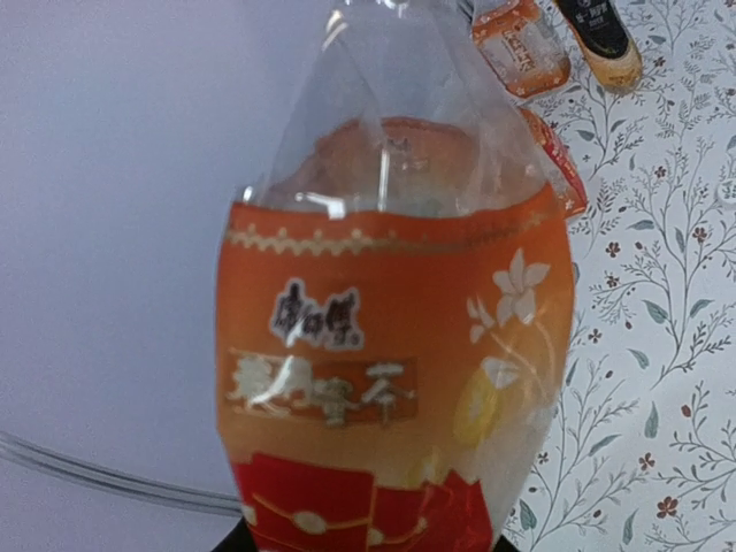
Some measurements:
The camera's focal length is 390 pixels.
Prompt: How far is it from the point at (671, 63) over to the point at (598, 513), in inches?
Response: around 20.3 in

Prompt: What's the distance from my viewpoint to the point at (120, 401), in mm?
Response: around 523 mm

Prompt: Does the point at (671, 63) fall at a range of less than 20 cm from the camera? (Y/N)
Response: N

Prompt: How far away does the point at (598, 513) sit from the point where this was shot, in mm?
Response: around 254 mm

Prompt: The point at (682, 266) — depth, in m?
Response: around 0.282 m

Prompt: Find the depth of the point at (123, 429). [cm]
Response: around 52.8 cm

